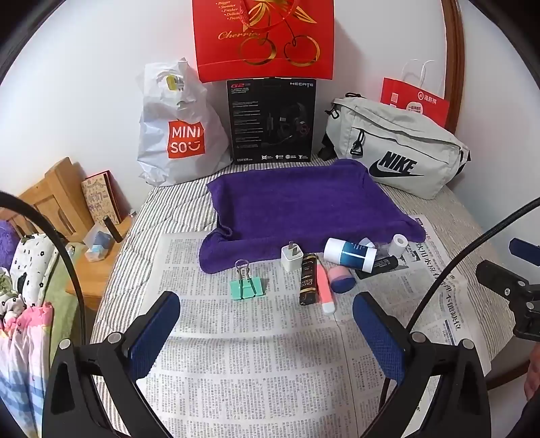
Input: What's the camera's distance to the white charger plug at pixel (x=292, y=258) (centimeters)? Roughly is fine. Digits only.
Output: 29
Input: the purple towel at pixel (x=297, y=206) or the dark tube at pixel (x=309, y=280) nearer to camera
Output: dark tube
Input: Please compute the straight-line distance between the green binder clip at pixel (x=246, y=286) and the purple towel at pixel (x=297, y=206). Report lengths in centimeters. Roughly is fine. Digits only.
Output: 20
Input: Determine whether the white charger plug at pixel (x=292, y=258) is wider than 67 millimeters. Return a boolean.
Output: false
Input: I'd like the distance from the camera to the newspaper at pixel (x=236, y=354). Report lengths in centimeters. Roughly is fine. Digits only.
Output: 21
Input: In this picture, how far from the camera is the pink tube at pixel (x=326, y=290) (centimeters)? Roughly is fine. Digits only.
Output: 26
